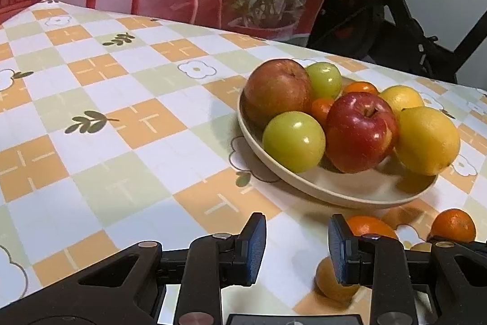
Prompt: How much jaw opening does the green apple @ (x=293, y=136) require?
Response: 4.7 centimeters

Prompt: With the gripper opened to 2 centimeters, will the red apple @ (x=360, y=132) fit between the fingers? (yes/no)
Response: no

Prompt: Where along the depth axis is the red apple @ (x=360, y=132), counting from the camera?
Response: 24.9 centimeters

